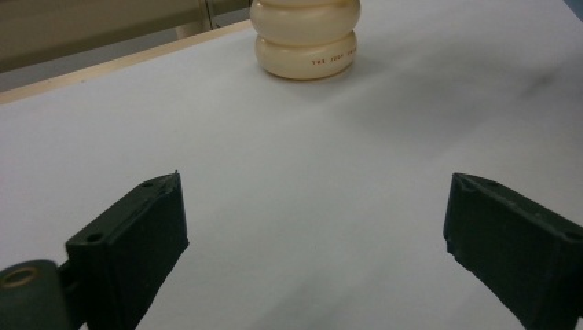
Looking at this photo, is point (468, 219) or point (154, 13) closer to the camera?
point (468, 219)

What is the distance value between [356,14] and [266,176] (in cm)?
17.4

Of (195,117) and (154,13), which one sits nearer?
(195,117)

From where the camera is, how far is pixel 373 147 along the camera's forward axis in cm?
21.5

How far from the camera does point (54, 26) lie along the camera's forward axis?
4.080 feet

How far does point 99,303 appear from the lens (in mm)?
60

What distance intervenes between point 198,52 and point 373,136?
24.8cm

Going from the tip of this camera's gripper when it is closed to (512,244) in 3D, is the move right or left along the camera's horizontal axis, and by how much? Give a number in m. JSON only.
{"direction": "right", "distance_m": 0.044}

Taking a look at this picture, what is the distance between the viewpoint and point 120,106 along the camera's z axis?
10.85 inches

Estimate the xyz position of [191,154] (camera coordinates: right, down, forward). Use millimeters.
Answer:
(-73, -8, 220)

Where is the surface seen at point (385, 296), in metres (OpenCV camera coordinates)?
(0.044, 0.061, 0.138)

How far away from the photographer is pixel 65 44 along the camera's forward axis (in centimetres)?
129.5

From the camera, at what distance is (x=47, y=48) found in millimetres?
1268

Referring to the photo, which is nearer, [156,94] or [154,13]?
[156,94]

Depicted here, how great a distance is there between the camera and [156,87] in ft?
0.98

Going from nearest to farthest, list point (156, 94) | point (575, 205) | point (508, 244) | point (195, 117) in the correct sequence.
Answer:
point (508, 244) → point (575, 205) → point (195, 117) → point (156, 94)

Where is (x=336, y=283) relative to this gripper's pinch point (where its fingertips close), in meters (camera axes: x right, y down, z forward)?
(0.012, 0.050, 0.030)

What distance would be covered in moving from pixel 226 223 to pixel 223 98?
0.14m

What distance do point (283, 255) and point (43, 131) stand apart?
24.0cm

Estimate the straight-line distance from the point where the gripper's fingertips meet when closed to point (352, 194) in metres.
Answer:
0.08

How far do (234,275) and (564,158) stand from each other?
221 mm

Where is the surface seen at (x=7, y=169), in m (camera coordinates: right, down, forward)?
(-0.207, 0.003, 0.216)

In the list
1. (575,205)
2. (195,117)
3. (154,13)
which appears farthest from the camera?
(154,13)

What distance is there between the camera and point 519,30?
348 millimetres

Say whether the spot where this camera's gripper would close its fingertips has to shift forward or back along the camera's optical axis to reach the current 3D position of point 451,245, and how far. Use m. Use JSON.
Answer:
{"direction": "back", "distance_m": 0.020}

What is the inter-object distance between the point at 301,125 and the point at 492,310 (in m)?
0.17

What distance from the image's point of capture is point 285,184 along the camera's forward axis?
193mm
